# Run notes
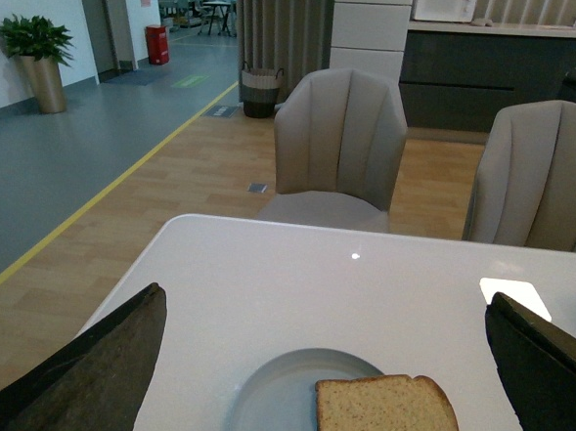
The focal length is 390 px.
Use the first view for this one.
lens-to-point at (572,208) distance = 42.1 inches
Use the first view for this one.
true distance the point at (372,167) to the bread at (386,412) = 37.7 inches
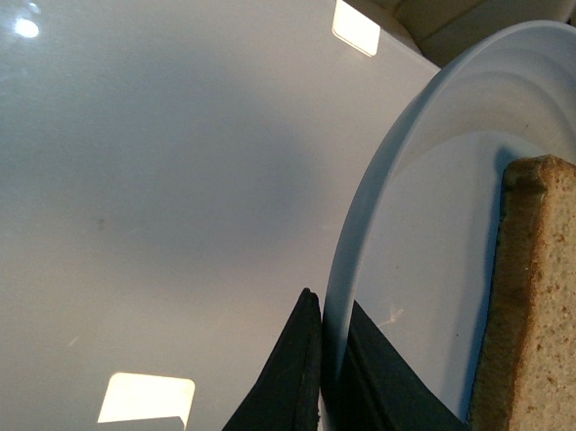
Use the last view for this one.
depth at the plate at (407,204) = 4.8 inches
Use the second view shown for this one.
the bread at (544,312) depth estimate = 5.3 inches
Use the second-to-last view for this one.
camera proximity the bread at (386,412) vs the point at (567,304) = The bread at (386,412)
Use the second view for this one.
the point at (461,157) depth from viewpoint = 5.4 inches
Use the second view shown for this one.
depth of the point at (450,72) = 3.8 inches
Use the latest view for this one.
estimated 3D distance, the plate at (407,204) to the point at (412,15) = 39.2 inches
